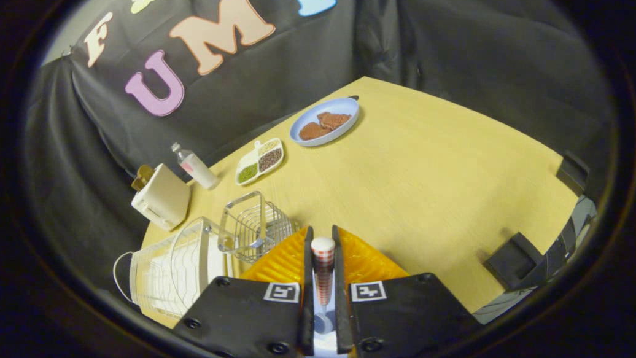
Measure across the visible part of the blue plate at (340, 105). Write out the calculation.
Real size: about 20.8 cm
Opposite edges: (292, 139), (359, 105)
Size in pixels = sqrt((359 - 292)^2 + (139 - 105)^2) = 75 px
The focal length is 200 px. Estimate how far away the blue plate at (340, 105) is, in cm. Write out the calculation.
Depth = focal length * real size / size in pixels = 200 * 20.8 / 75 = 55.5 cm
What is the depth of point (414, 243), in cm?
20.1
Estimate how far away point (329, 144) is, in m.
0.458
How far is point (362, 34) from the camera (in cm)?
73.2
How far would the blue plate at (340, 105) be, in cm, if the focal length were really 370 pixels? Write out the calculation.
Depth = focal length * real size / size in pixels = 370 * 20.8 / 75 = 102.6 cm
